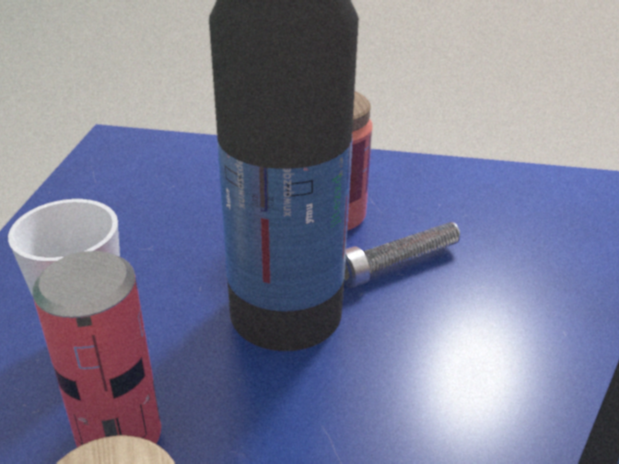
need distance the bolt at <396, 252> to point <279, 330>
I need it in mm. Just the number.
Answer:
131
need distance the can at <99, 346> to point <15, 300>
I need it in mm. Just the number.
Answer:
224
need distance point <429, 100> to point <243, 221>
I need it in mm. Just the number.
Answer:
2290
